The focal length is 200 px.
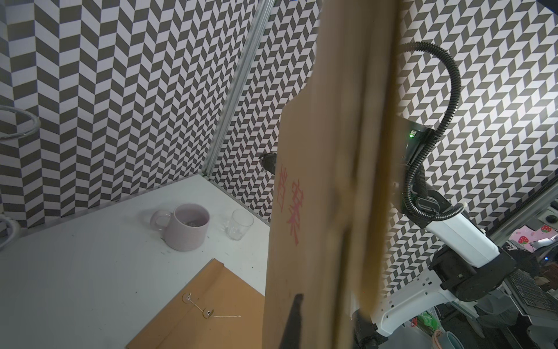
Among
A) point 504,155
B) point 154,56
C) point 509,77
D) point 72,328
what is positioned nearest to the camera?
point 72,328

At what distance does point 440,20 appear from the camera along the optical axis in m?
0.530

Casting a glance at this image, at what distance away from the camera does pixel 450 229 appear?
0.312m

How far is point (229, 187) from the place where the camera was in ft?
2.840

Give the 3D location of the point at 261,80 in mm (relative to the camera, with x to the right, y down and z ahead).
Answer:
(-122, -356, 694)

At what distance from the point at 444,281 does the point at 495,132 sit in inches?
18.58

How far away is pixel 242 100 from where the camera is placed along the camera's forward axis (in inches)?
28.87

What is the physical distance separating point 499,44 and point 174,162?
1005mm

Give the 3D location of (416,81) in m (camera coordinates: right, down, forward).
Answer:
(0.360, -0.298, 0.586)

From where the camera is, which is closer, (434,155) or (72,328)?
(72,328)

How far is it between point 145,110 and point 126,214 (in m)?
0.265

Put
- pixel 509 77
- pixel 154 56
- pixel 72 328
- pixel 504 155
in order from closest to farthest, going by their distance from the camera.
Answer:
pixel 72 328 → pixel 154 56 → pixel 509 77 → pixel 504 155

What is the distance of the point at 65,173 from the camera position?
40.8 cm

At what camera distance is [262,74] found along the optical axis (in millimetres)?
686

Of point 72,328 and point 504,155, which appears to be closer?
point 72,328

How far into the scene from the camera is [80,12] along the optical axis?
0.310 metres

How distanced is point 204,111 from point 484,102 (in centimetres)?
85.4

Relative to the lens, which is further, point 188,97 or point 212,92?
point 212,92

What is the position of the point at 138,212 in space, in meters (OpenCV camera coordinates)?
(-0.443, 0.066, 0.547)

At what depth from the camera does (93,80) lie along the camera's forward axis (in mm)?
367

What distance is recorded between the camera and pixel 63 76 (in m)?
0.330

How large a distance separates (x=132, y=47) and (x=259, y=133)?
0.418 metres

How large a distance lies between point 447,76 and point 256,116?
609 millimetres
